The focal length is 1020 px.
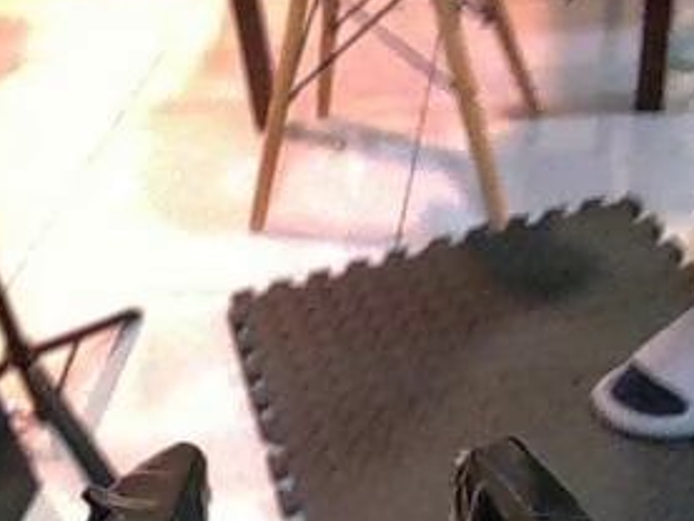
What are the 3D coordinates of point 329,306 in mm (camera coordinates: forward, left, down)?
(1217, 22, 56)

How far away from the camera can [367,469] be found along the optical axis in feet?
3.284

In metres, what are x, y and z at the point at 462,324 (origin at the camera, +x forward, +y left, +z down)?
(1.164, -0.127, 0.073)

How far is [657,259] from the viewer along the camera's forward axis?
3.989ft

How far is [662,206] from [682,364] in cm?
36.0

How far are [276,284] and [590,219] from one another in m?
0.388

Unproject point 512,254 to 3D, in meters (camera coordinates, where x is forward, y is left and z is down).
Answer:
(1.256, -0.194, -0.005)

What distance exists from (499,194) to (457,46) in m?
0.184

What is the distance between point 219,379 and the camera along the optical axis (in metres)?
1.145

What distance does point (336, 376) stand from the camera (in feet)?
3.652

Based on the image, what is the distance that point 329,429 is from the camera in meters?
1.051

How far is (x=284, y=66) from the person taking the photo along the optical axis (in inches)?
51.06

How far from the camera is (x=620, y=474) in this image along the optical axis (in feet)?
3.173

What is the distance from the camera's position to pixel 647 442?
996mm

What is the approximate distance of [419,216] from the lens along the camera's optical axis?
1360 millimetres
